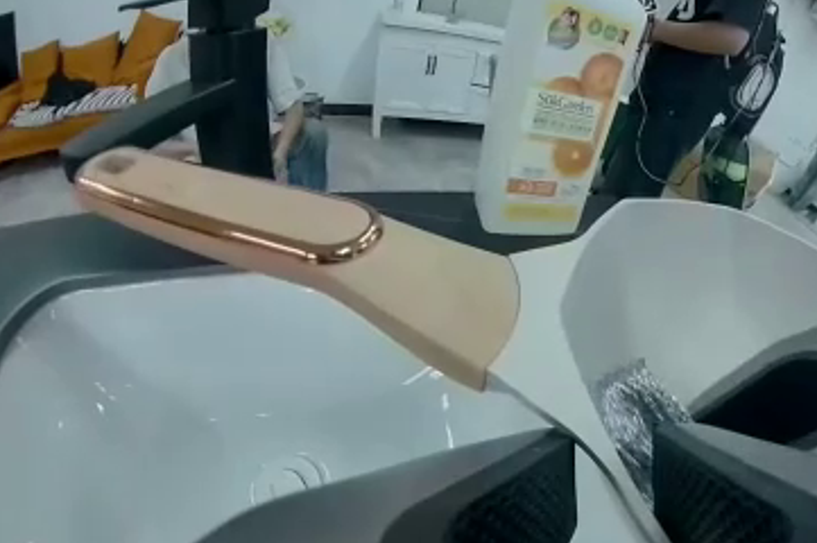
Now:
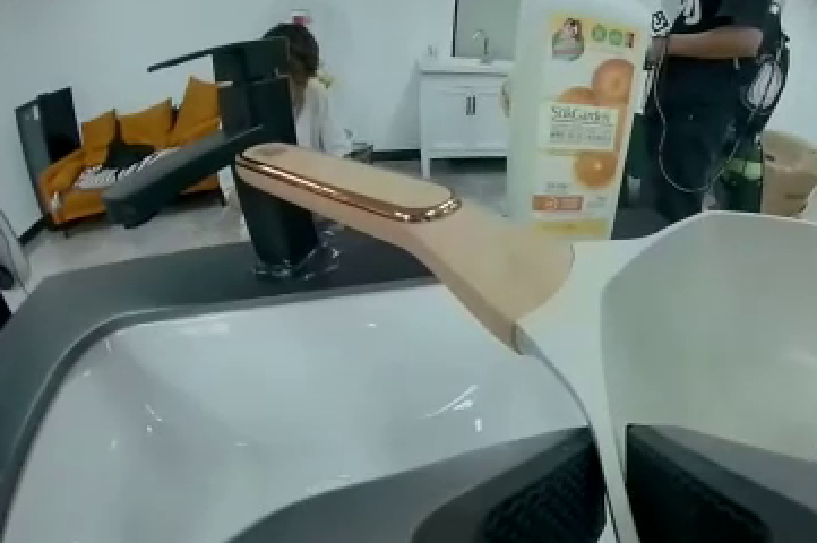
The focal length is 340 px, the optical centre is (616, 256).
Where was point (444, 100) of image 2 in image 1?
[404, 56]
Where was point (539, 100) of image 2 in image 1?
[528, 85]
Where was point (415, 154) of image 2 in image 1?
[366, 110]
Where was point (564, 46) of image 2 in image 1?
[560, 34]
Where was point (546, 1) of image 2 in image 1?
out of view
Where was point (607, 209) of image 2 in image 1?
[579, 196]
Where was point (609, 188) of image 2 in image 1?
[583, 177]
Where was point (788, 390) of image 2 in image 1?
hidden
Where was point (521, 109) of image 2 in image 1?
[506, 90]
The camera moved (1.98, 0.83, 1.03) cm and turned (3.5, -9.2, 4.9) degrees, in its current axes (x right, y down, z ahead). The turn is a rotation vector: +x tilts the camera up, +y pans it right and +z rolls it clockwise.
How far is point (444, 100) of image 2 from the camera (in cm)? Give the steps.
Match in image 1: (404, 56)
Lens distortion: too large to triangulate
Depth by eye ≈ 198.2 cm
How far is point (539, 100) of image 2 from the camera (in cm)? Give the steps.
Match in image 1: (528, 85)
Lens distortion: too large to triangulate
Depth by eye ≈ 23.2 cm
